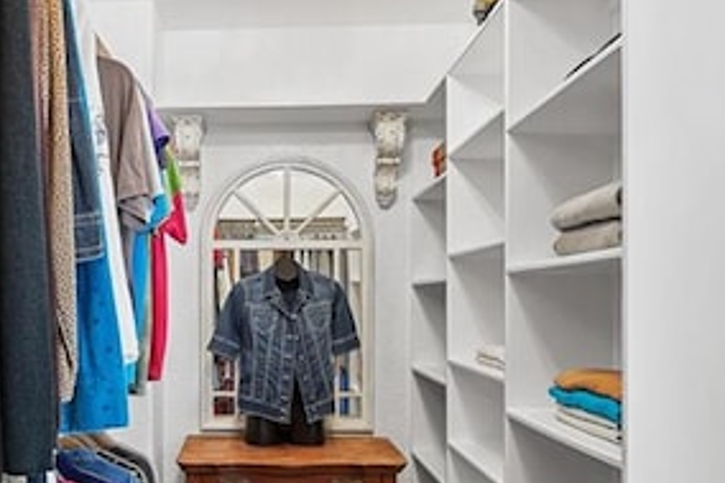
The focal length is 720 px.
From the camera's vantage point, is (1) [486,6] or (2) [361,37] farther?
(2) [361,37]

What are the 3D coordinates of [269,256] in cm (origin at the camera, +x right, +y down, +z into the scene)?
(-43, 7, 318)

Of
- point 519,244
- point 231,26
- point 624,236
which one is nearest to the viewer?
point 624,236

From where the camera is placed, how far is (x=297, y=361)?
9.69 feet

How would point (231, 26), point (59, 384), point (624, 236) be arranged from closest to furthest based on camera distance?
point (59, 384) < point (624, 236) < point (231, 26)

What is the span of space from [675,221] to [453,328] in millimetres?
1285

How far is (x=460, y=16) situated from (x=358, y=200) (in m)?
0.83

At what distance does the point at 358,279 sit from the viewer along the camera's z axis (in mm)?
3248

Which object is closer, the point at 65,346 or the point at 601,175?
the point at 65,346

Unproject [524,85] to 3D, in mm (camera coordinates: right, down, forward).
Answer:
(374, -373, 1942)

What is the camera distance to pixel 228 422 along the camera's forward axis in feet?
10.2

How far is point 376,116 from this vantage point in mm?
3151

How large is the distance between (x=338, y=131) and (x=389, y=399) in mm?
1209

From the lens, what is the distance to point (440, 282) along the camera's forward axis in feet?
10.0

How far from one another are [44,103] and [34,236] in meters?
0.27

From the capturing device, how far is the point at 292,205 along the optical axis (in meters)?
3.24

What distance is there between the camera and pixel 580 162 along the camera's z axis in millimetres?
2004

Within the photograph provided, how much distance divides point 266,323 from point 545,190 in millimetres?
1407

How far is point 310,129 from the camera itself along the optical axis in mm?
3280

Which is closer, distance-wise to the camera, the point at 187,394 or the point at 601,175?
the point at 601,175

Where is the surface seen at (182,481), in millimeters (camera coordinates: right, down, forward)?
(-786, 1045, 2974)

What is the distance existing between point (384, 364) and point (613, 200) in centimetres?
189

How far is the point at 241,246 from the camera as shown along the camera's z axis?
3168mm
